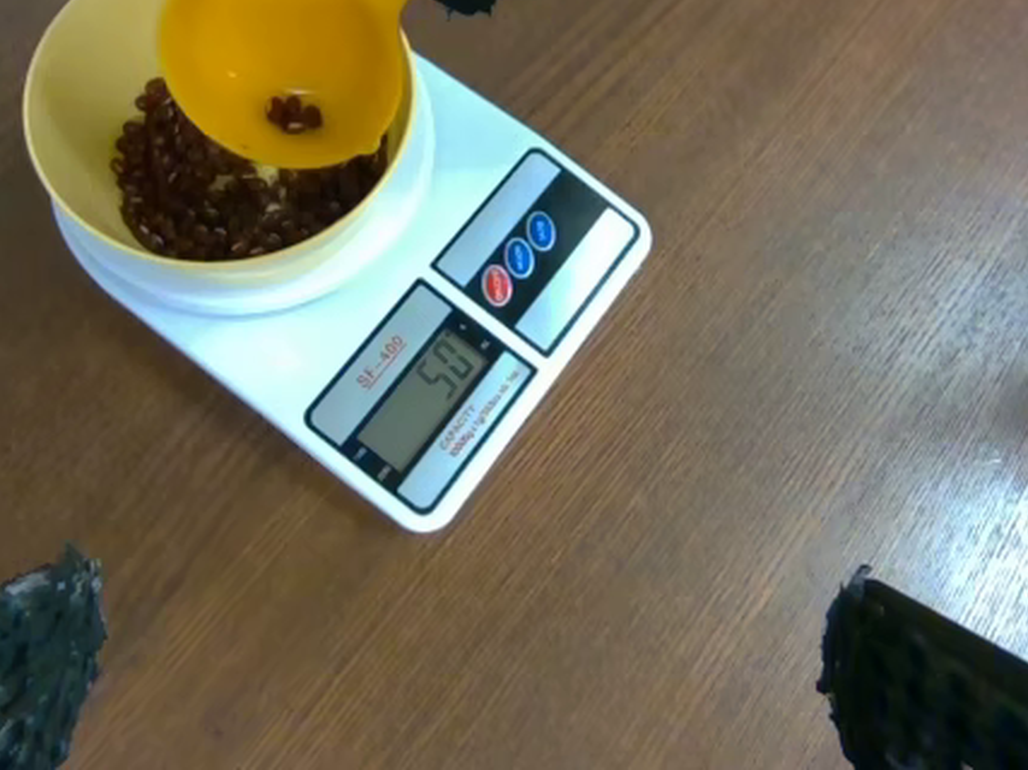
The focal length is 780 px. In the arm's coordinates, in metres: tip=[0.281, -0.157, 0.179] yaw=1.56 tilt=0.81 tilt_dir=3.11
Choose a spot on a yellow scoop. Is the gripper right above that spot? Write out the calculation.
Yellow scoop: pixel (278, 25)
Spot straight below the gripper: (455, 623)
Offset right in the image ≈ -0.052 m
Offset up in the image ≈ 0.149 m
Image right, in the arm's axes = (cos(yaw), sin(yaw)) = (cos(1.56), sin(1.56)) = (0.011, 1.000)
Image up, in the arm's axes = (-sin(yaw), cos(yaw)) = (-1.000, 0.011)
Move = offset right × image right + offset up × image up = -0.052 × (0.011, 1.000) + 0.149 × (-1.000, 0.011) = (-0.150, -0.050) m
New position = tip + move = (0.281, -0.157) + (-0.150, -0.050) = (0.131, -0.207) m
Distance to move = √((-0.150)² + (-0.050)²) = 0.158 m
Lined up (within 0.02 m)? 0.158 ≥ 0.02, so no
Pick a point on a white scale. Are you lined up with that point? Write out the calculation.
White scale: pixel (396, 371)
Spot straight below the gripper: (455, 623)
Offset right in the image ≈ -0.023 m
Offset up in the image ≈ 0.085 m
Image right, in the arm's axes = (cos(yaw), sin(yaw)) = (cos(1.56), sin(1.56)) = (0.011, 1.000)
Image up, in the arm's axes = (-sin(yaw), cos(yaw)) = (-1.000, 0.011)
Move = offset right × image right + offset up × image up = -0.023 × (0.011, 1.000) + 0.085 × (-1.000, 0.011) = (-0.085, -0.022) m
New position = tip + move = (0.281, -0.157) + (-0.085, -0.022) = (0.196, -0.179) m
Distance to move = √((-0.085)² + (-0.022)²) = 0.088 m
Lined up (within 0.02 m)? 0.088 ≥ 0.02, so no
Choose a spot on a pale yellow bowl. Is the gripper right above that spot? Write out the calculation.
Pale yellow bowl: pixel (97, 58)
Spot straight below the gripper: (455, 623)
Offset right in the image ≈ -0.128 m
Offset up in the image ≈ 0.181 m
Image right, in the arm's axes = (cos(yaw), sin(yaw)) = (cos(1.56), sin(1.56)) = (0.011, 1.000)
Image up, in the arm's axes = (-sin(yaw), cos(yaw)) = (-1.000, 0.011)
Move = offset right × image right + offset up × image up = -0.128 × (0.011, 1.000) + 0.181 × (-1.000, 0.011) = (-0.182, -0.126) m
New position = tip + move = (0.281, -0.157) + (-0.182, -0.126) = (0.099, -0.283) m
Distance to move = √((-0.182)² + (-0.126)²) = 0.221 m
Lined up (within 0.02 m)? 0.221 ≥ 0.02, so no
